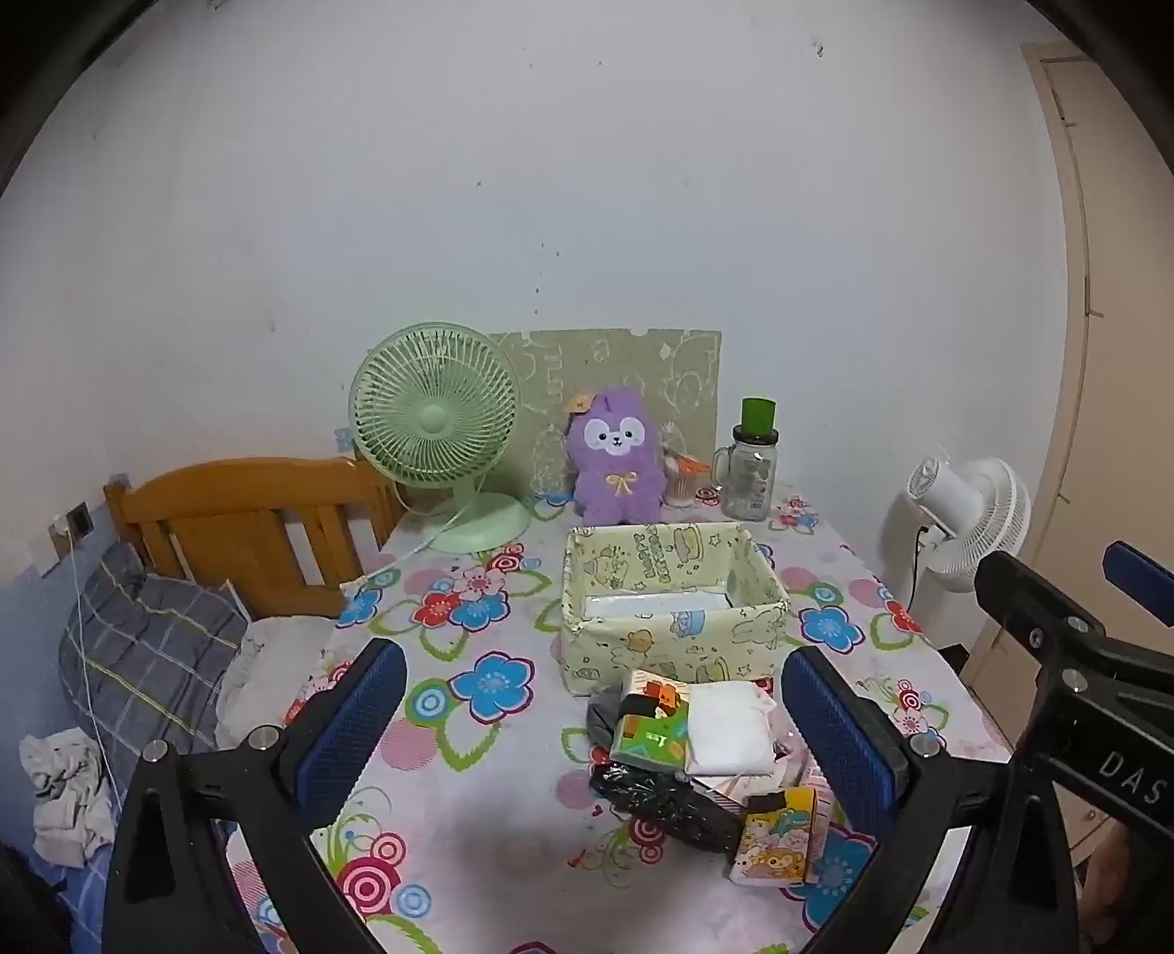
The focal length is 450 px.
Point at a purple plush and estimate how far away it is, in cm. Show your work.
Position in the image: (621, 481)
Endpoints: (575, 464), (654, 451)
Apparent size = √((654 − 575)² + (464 − 451)²) = 80 px
Real size ≈ 12.0 cm
Depth = focal length × real size ÷ apparent size = 450 × 12.0 ÷ 80 = 67.5 cm
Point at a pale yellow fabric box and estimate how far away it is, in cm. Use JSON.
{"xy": [735, 641], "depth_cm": 36.6}
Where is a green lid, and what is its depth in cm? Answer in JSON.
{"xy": [756, 409], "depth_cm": 62.6}
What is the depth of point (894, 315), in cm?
67.1
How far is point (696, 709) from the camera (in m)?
0.331
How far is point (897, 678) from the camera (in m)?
0.373
